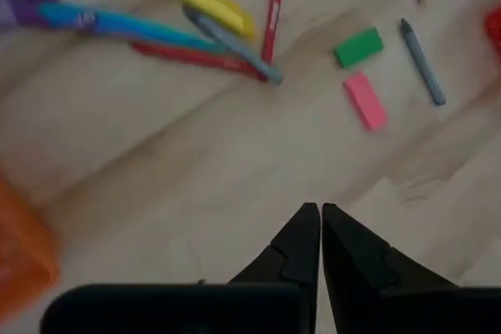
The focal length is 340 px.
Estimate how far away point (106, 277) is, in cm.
23.0
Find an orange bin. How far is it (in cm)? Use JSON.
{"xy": [8, 267], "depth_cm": 20.9}
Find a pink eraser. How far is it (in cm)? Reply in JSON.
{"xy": [364, 97], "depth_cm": 29.1}
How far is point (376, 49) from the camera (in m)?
0.297
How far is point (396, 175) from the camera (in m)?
0.309
